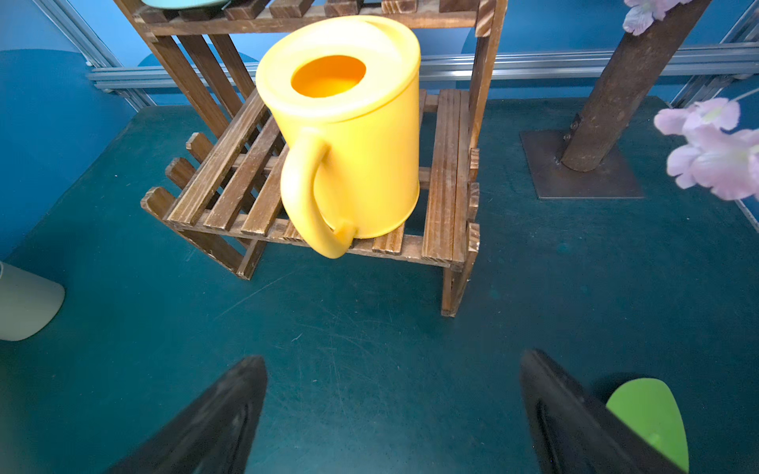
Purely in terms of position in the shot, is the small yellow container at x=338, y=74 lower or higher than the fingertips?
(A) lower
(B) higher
(B)
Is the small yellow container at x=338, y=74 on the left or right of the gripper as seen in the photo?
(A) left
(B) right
(A)
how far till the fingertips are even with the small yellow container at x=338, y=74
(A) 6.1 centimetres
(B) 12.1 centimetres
(B)
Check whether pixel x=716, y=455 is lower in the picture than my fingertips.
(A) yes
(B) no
(A)
